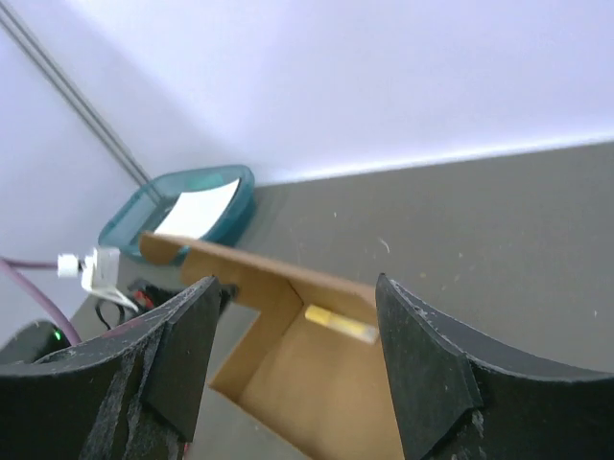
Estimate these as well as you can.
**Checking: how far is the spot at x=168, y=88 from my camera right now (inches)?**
~31.7 inches

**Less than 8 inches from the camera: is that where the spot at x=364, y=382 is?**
no

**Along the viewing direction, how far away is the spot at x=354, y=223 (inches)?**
~26.8 inches

